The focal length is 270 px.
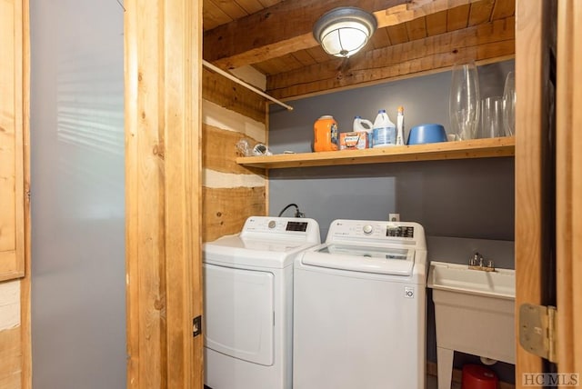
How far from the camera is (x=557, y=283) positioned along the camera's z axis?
1.39ft

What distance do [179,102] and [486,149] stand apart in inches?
63.4

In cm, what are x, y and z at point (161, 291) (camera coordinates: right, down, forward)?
(-36, 27, 73)

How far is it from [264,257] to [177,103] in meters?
0.97

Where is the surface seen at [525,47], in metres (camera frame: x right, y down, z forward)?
(0.41, -0.25, 0.46)

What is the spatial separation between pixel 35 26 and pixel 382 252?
179 centimetres

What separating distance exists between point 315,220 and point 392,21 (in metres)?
1.39

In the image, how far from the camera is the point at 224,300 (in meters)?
1.57

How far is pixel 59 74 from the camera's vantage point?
0.81 m

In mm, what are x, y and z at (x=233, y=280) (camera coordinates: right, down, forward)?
(-334, 497, 1535)

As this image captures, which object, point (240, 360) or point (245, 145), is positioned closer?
point (240, 360)

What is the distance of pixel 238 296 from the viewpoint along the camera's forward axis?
1.52 metres

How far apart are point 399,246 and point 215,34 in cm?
192

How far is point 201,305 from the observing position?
0.81m

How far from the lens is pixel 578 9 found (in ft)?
1.27

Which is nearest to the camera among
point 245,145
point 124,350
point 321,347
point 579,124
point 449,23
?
point 579,124

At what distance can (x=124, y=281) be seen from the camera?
746 mm

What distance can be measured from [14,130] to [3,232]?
293mm

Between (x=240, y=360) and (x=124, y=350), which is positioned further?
(x=240, y=360)

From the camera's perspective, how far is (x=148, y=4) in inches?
27.9

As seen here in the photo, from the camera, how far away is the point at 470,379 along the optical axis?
1.58 metres

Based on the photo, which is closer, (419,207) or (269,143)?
(419,207)

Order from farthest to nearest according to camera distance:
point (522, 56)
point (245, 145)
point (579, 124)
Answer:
point (245, 145) → point (522, 56) → point (579, 124)
